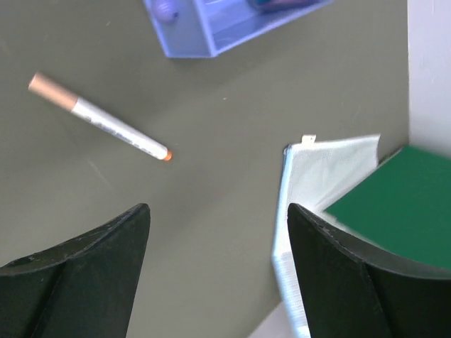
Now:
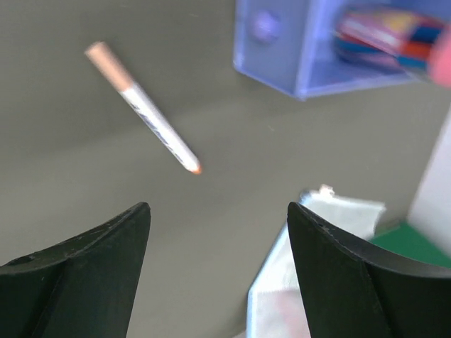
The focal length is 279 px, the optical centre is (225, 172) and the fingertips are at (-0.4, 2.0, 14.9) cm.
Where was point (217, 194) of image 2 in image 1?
[200, 174]
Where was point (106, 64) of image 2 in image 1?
[47, 91]
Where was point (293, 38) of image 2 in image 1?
[187, 6]
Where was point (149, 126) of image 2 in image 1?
[108, 131]
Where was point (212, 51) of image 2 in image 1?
[138, 49]
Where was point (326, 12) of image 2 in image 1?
out of view
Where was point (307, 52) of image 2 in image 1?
[200, 12]
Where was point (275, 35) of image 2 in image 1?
[175, 10]
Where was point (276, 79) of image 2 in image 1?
[195, 49]
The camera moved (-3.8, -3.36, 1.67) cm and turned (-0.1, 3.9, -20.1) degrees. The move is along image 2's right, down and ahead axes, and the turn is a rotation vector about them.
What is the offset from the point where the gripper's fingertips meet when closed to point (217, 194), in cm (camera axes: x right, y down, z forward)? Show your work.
Same point in image 1: (200, 174)
Lens distortion: small
Corrected for the turn = (200, 174) rotated by (0.1, -3.9, 20.1) degrees = (182, 161)
Shift in x = 182 - 217 = -35 px
Pixels from centre = 182 - 225 = -43 px
Depth = (focal length * move right - pixels from centre * move ahead) / shift = (279 * (-3.8) - (-43) * 1.67) / (-35) = (-1060.2 - (-71.81)) / (-35) = -988.39 / (-35) = 28.2 cm
Right of the camera = (x - centre x) * depth / focal length = (217 - 225) * 28.2 / 279 = -0.8 cm
Down from the camera = (y - centre y) * depth / focal length = (194 - 172) * 28.2 / 279 = 2.2 cm
From the fingertips = (right, down, depth) - fingertips = (-0.8, 2.2, 28.2) - (-0.4, 2.0, 14.9) = (-0.4, 0.2, 13.3) cm
Is that point where the fingertips would close? no
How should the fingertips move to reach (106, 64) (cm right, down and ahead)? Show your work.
Same point in image 1: (47, 91)
Lens distortion: small
Corrected for the turn = (47, 91) rotated by (0.1, -3.9, 20.1) degrees = (61, 25)
Shift in x = 61 - 106 = -45 px
Pixels from centre = 61 - 225 = -164 px
Depth = (focal length * move right - pixels from centre * move ahead) / shift = (279 * (-3.8) - (-164) * 1.67) / (-45) = (-1060.2 - (-273.88)) / (-45) = -786.32 / (-45) = 17.5 cm
Right of the camera = (x - centre x) * depth / focal length = (106 - 225) * 17.5 / 279 = -7.5 cm
Down from the camera = (y - centre y) * depth / focal length = (64 - 172) * 17.5 / 279 = -6.8 cm
From the fingertips = (right, down, depth) - fingertips = (-7.5, -6.8, 17.5) - (-0.4, 2.0, 14.9) = (-7.1, -8.8, 2.6) cm
Is that point where the fingertips would close? no
